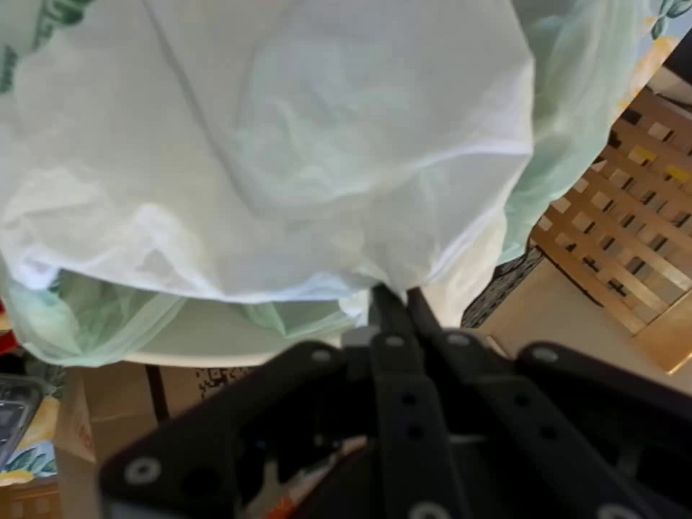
- What's the distance to point x=80, y=200 from the camera position? (in inches) Round it.
= 5
- Tell me the distance from the viewpoint to point x=9, y=62. (in inches) Round it.
= 6
- Let me know the depth of point x=647, y=197. (in inches) Round it.
= 42
- Depth estimate for point x=387, y=129, please. (in inches) Round it.
= 6
- Report the depth value at point x=174, y=473. (in inches) Round it.
= 3
